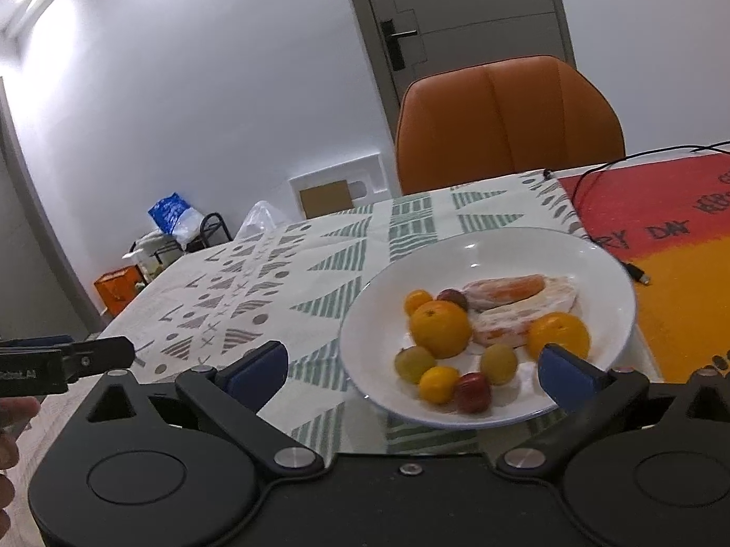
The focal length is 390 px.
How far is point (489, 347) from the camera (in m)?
0.237
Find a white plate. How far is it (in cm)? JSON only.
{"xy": [374, 332], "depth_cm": 28.6}
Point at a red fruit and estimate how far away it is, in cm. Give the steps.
Location: (471, 396)
Edges: (454, 397), (490, 389)
Span in pixels = √((490 − 454)² + (397 − 389)²) = 37 px
Physical span ≈ 2.1 cm
Distance from the camera = focal length × physical span ÷ span in pixels = 390 × 2.1 ÷ 37 = 22.1 cm
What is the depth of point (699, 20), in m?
0.592
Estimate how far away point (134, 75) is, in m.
1.551
